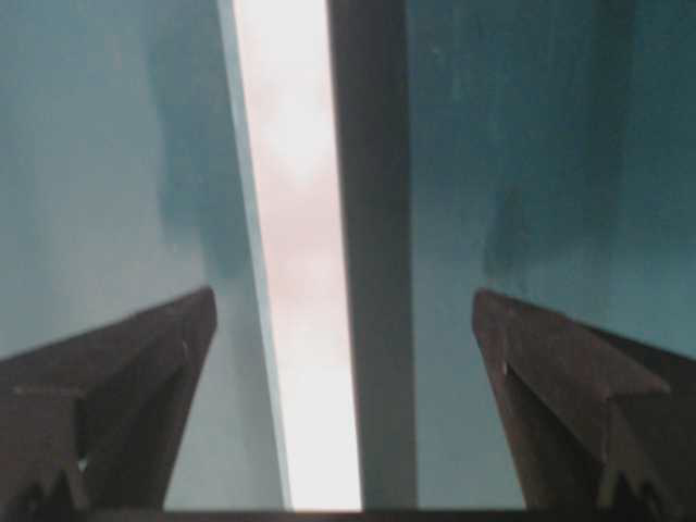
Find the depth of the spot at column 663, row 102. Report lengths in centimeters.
Seen from the camera, the spot at column 663, row 102 lies at a depth of 16.0 cm.
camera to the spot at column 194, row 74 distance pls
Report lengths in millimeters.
From the viewpoint of this photo, the spot at column 194, row 74 is 155 mm away.
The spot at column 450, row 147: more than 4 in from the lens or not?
Yes.
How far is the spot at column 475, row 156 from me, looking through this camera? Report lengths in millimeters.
The z-distance from the camera to the spot at column 475, row 156 is 164 mm.
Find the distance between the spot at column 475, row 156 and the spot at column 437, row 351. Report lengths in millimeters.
Taking depth into account, the spot at column 475, row 156 and the spot at column 437, row 351 are 53 mm apart.
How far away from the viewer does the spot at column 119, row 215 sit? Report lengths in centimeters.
The depth of the spot at column 119, row 215 is 16.8 cm.
